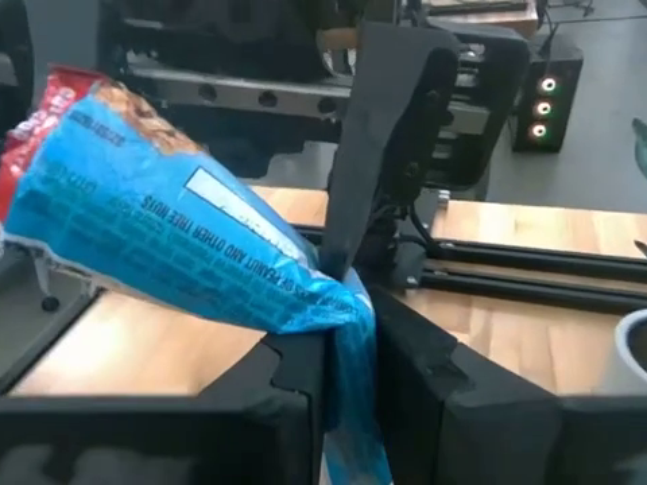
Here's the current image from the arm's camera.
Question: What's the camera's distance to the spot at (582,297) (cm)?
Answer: Around 47 cm.

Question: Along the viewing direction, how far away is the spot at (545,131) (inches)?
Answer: Around 96 in.

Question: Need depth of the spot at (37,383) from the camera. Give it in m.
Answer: Around 0.48 m.

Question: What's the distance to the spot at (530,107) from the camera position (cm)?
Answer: Around 237 cm.

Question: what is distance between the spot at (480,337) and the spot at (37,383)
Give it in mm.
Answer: Around 498 mm.

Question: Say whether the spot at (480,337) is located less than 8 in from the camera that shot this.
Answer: No.

